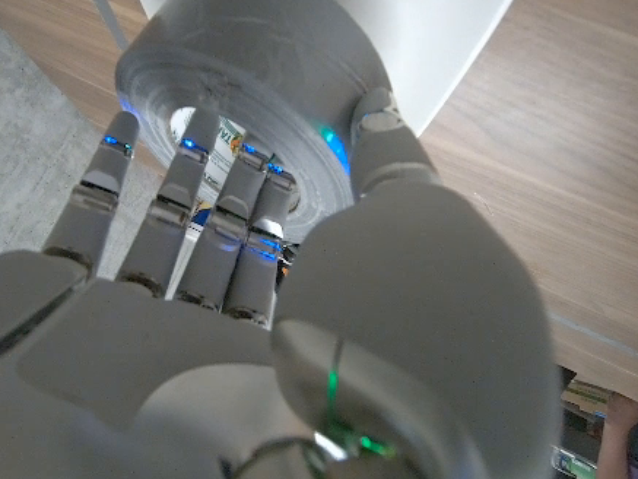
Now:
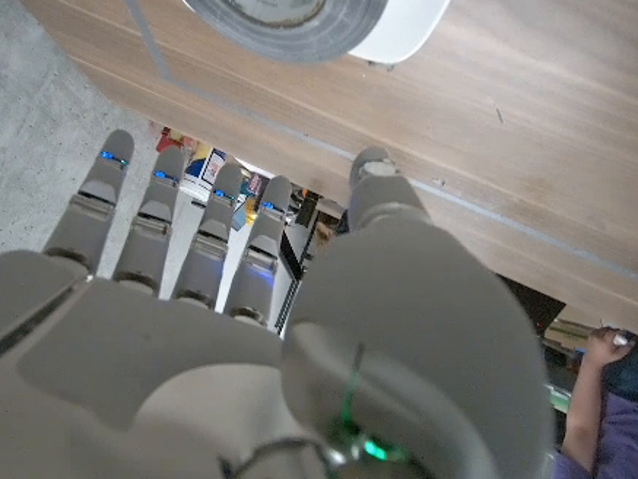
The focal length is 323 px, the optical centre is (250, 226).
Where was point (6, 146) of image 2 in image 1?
[22, 202]
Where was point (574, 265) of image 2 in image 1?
[578, 339]
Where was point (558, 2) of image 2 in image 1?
[528, 131]
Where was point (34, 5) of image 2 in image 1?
[59, 79]
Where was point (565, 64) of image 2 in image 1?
[542, 177]
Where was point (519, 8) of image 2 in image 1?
[494, 131]
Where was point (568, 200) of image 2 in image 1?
[563, 283]
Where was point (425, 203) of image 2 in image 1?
hidden
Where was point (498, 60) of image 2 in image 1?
[480, 167]
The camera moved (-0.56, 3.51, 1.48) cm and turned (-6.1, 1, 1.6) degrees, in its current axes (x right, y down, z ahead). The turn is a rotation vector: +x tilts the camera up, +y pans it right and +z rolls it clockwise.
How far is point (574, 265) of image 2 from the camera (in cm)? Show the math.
Match in image 1: (578, 339)
Lens distortion: small, but non-square pixels can throw off triangulation
Depth by eye ≈ 48.6 cm
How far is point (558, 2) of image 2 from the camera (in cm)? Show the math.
Match in image 1: (528, 131)
Lens distortion: small, but non-square pixels can throw off triangulation
Depth by eye ≈ 17.8 cm
